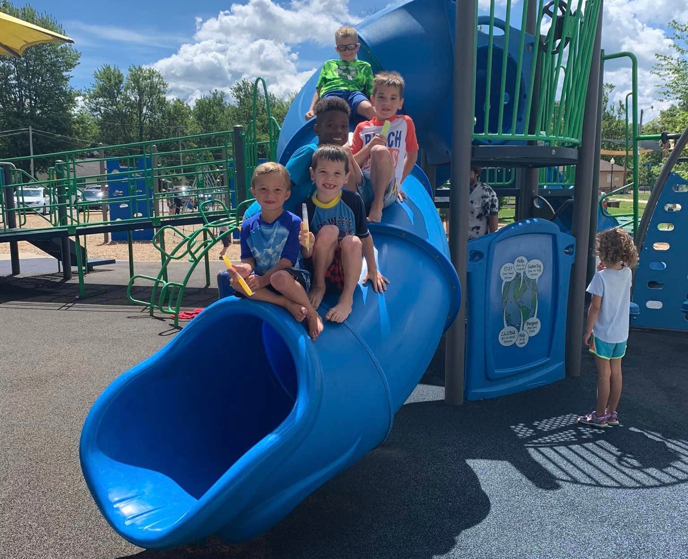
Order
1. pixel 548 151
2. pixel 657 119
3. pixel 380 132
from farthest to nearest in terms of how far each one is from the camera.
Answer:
pixel 657 119 > pixel 548 151 > pixel 380 132

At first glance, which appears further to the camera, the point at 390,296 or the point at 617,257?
the point at 617,257

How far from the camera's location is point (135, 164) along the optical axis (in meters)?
16.3

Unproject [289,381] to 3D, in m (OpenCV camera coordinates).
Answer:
(-0.35, 0.65, 3.63)

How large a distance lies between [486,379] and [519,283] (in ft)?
2.72

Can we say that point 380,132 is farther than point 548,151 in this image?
No

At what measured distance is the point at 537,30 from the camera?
4305 mm

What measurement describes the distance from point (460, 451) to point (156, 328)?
15.7ft

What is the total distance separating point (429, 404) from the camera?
15.0 feet

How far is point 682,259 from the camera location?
618 cm

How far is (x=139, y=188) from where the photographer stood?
17266 mm

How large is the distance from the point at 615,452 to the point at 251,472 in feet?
8.68

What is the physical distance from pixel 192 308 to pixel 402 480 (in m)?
5.95

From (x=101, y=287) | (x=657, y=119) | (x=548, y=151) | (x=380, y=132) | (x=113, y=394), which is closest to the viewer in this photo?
(x=113, y=394)

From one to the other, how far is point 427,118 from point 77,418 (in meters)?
3.90

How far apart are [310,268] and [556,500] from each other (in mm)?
1856

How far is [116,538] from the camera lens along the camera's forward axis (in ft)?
9.31

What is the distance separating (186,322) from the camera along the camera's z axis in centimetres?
761

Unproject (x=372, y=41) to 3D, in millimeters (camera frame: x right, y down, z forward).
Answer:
(263, -2163, 5207)

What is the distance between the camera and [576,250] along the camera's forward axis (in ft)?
16.5

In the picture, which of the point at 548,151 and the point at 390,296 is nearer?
the point at 390,296

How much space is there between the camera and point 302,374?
2424mm

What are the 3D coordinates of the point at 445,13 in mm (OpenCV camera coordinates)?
(890, -2335, 5016)
